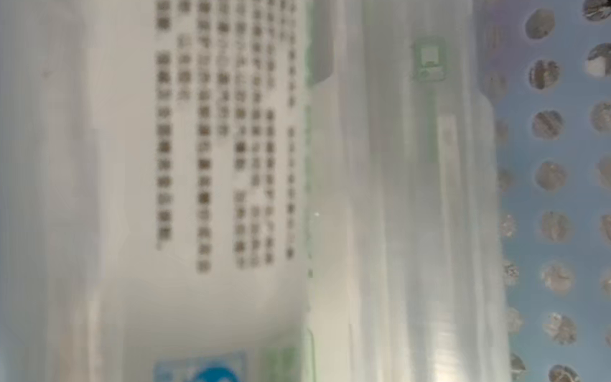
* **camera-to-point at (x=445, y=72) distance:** 6.3 inches
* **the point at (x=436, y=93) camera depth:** 6.3 inches
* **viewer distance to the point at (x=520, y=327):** 7.0 inches
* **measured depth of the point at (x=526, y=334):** 6.9 inches
